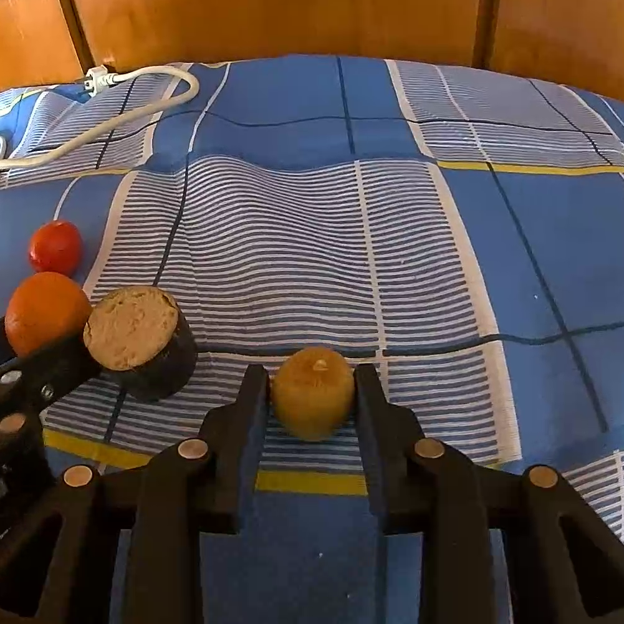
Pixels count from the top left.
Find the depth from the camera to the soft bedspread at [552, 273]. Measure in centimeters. 14.3 centimeters.
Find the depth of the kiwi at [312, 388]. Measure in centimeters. 10.4 centimeters.
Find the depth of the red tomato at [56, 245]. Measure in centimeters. 15.0 centimeters.
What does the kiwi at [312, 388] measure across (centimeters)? 2.7 centimeters.
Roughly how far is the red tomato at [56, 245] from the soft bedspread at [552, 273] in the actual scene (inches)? 8.8 inches.
